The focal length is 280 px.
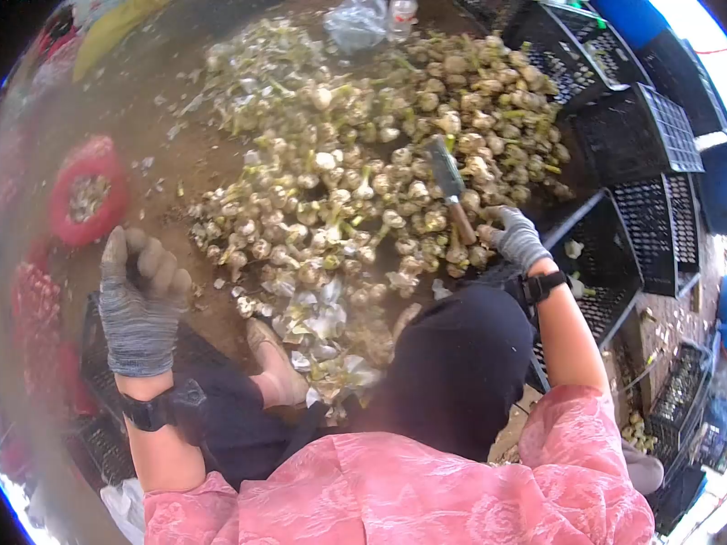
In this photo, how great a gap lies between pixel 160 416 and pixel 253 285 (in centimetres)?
46.2

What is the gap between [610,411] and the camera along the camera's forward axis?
20.1 centimetres

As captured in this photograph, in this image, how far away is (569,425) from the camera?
8.00 inches

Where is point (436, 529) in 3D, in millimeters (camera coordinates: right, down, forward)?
(53, 196, 141)

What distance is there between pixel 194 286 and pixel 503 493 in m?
0.721

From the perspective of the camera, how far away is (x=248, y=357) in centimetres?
62.1

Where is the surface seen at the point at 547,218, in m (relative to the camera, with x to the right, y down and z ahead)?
(0.500, -0.155, 0.640)

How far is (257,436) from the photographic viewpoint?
33.9 centimetres

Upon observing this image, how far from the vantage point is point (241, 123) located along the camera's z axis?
22.99 inches

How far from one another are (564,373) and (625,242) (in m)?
0.507

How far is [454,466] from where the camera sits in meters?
0.210

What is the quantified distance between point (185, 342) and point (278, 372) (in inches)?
10.30

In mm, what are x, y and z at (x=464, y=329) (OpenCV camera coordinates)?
(106, 59, 277)

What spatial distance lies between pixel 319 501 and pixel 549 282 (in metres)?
0.368

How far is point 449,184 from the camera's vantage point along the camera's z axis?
0.543m

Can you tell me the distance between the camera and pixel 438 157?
52.6cm

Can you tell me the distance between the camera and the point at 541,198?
2.115 feet
